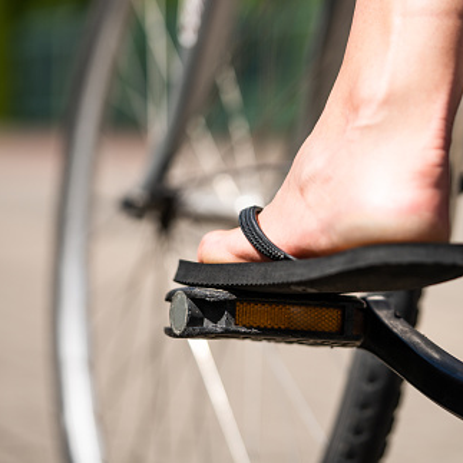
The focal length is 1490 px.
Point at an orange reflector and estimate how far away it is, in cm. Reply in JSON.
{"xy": [288, 317], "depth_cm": 109.0}
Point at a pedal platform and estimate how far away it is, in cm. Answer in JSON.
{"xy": [265, 317], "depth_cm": 108.8}
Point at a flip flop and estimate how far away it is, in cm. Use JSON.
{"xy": [333, 267], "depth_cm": 99.0}
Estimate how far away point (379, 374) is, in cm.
143.3
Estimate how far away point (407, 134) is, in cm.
101.2
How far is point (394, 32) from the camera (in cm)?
101.3
